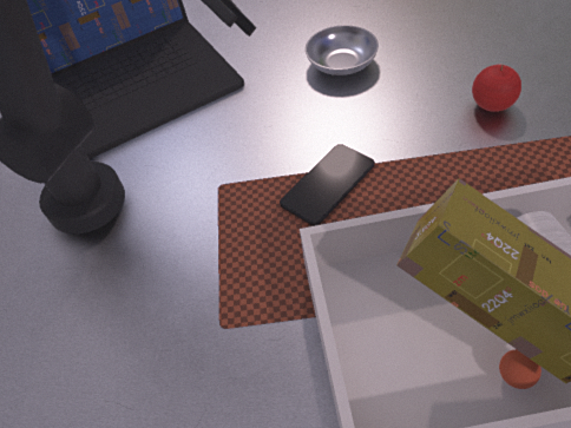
Q: Which is the closer of the two, the spot at (522, 53) or the phone at (327, 184)?
A: phone at (327, 184)
Q: Measure the spot at (510, 234) to the box at (518, 284), straight line. Answer in cm. Number only.
A: 5
Q: For this image, determine the depth of the spot at (485, 103). Answer in cm. Number only.
A: 78
Q: Could you figure out which of the ball at (519, 370) and the box at (518, 284) is farther away?
A: ball
Q: Say which is nearer to the lens: the laptop at (118, 38) or the spot at (243, 166).
A: spot at (243, 166)
Q: I'd like the distance from the camera to the spot at (510, 234). Answer in cm. Number only.
A: 47
Q: Work out how far the spot at (389, 274) is from the camera's viewpoint. Answer in cm. Number only.
A: 65
